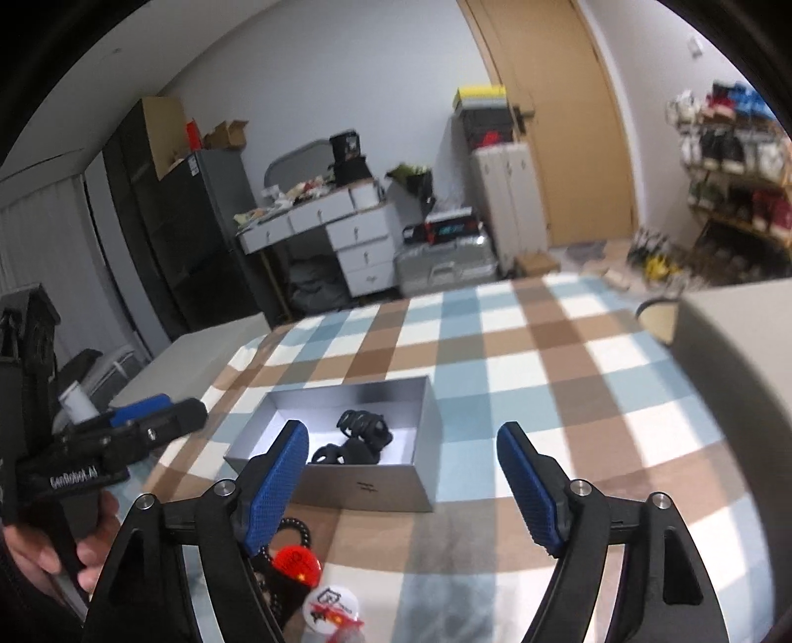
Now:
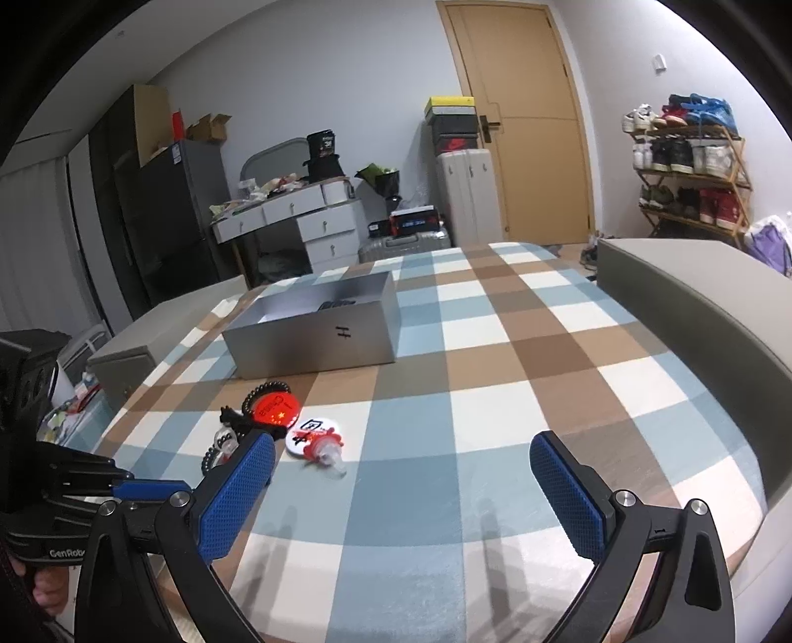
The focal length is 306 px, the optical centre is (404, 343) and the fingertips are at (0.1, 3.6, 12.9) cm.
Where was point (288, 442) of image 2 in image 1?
[306, 616]
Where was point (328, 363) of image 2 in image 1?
[354, 504]
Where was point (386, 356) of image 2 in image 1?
[422, 506]
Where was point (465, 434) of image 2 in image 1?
[509, 617]
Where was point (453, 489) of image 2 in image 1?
out of view
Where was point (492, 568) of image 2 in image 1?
out of view
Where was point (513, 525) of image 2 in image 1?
out of view
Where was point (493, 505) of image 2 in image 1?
out of view
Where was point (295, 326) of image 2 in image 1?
[309, 470]
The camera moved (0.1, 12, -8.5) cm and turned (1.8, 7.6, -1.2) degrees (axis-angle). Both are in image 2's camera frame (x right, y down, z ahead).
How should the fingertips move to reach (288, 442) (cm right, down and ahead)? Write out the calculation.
In image 1: (306, 616)
Lens distortion: too large to triangulate
Estimated depth ~ 21.0 cm
Right of the camera ~ -8.7 cm
Down from the camera ~ 7.5 cm
From the fingertips = (right, down, depth) - fingertips = (-8.7, 7.5, 21.0) - (0.1, 3.6, 12.9) = (-8.8, 3.9, 8.1) cm
Between the fingers? no
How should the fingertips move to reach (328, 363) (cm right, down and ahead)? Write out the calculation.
In image 1: (354, 504)
Lens distortion: too large to triangulate
Estimated depth ~ 29.8 cm
Right of the camera = (x - centre x) * depth / focal length = (328 - 404) * 29.8 / 306 = -7.4 cm
Down from the camera = (y - centre y) * depth / focal length = (363 - 343) * 29.8 / 306 = 1.9 cm
From the fingertips = (right, down, depth) - fingertips = (-7.4, 1.9, 29.8) - (0.1, 3.6, 12.9) = (-7.5, -1.7, 16.9) cm
Between the fingers? no
